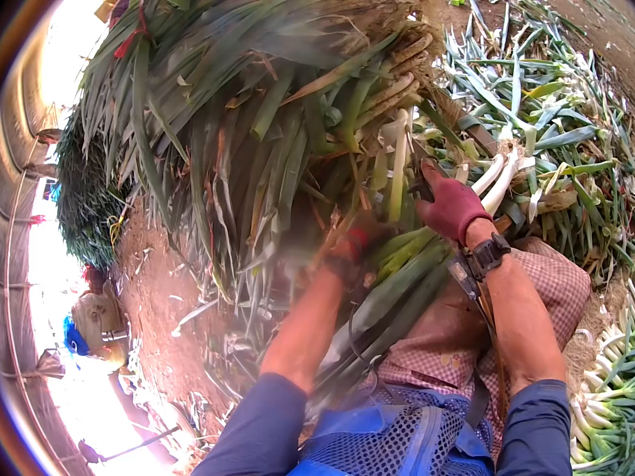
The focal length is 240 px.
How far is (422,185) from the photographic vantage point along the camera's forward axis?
1.212 ft

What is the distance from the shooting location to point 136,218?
4.936 ft

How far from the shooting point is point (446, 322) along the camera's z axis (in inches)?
12.82

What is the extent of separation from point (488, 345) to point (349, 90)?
0.552 meters

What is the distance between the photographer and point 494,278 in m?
0.233

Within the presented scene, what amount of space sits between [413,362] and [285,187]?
382mm

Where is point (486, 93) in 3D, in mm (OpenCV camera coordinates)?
(523, -477, 538)

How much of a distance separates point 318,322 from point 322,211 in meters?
0.267

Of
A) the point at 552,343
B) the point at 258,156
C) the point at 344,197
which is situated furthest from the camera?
the point at 344,197

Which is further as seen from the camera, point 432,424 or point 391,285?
point 391,285

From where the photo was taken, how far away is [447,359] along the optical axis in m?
0.321

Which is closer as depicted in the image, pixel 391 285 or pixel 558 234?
pixel 391 285

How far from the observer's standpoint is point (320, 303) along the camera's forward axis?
0.335 meters

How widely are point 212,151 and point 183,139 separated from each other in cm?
9.4

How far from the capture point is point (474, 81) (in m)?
0.593

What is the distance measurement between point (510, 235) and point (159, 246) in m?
1.708

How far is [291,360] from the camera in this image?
0.956ft

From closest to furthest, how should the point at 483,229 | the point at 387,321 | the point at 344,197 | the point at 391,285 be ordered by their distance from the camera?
the point at 483,229
the point at 391,285
the point at 387,321
the point at 344,197

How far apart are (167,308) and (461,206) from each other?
1571mm

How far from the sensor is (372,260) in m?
0.398

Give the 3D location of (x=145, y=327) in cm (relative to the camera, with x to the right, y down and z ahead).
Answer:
(-131.4, 64.2, 138.9)

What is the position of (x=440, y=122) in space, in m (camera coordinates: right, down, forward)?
(0.284, -0.280, 0.476)

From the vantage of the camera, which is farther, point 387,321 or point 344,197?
point 344,197
